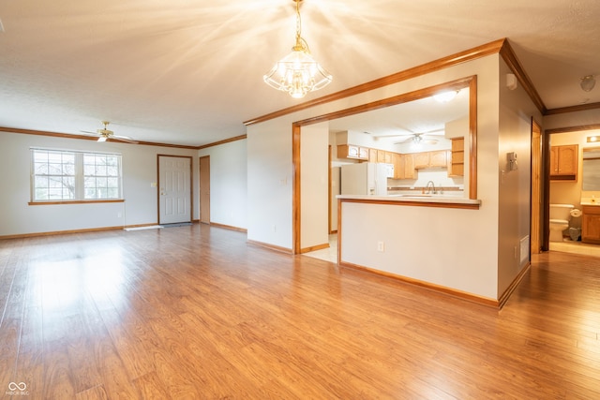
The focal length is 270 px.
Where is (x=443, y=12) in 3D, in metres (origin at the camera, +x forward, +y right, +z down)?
(2.07, 1.08, -1.41)

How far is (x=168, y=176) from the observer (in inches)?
333

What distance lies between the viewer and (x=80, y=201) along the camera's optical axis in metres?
7.00

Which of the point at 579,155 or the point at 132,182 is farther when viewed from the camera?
the point at 132,182

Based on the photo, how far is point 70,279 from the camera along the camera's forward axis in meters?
3.42

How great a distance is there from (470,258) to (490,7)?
2.13 metres

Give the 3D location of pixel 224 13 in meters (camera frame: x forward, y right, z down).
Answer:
(2.08, -0.57, -1.41)

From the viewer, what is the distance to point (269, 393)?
152cm

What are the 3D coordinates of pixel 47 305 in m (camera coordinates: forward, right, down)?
(2.66, -2.45, 1.03)

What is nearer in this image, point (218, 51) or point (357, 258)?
point (218, 51)

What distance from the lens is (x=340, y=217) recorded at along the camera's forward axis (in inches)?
159

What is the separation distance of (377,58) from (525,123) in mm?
2327

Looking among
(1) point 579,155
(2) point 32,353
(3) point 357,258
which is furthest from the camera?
(1) point 579,155

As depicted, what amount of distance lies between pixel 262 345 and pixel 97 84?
12.3 feet

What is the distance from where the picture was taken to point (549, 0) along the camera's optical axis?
1.92 metres

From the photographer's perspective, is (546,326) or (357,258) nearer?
(546,326)

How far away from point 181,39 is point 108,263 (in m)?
3.45

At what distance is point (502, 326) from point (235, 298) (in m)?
2.39

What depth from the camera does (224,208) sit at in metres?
7.88

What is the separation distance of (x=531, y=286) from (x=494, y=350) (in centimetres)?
186

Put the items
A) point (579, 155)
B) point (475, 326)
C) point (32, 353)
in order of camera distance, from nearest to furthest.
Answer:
point (32, 353), point (475, 326), point (579, 155)

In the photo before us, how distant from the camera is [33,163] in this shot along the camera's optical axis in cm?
648

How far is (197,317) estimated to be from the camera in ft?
7.97
